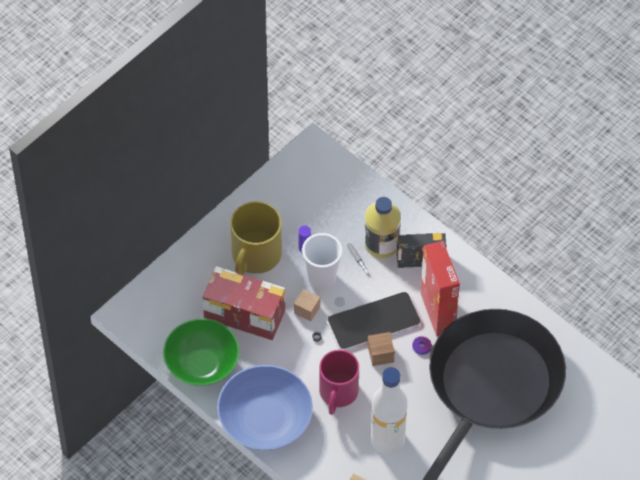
depth of the pan at column 494, row 373 ... 4.71m
depth to the spot at pixel column 232, row 433 ... 4.62m
more distant: the spot at pixel column 405, row 188 or the spot at pixel column 500, row 405 ... the spot at pixel column 405, row 188
the spot at pixel column 215, row 417 depth from viewpoint ... 4.67m
foreground pick, the block at column 307, row 305 vs the spot at pixel column 576, row 317 ... the block at column 307, row 305
which farther the spot at pixel column 394, row 324 or the spot at pixel column 278, row 79 ... the spot at pixel column 278, row 79
the box at column 415, row 247 → the pan at column 494, row 373 length ... 0.27m
the box at column 415, row 247 depth value ... 4.77m
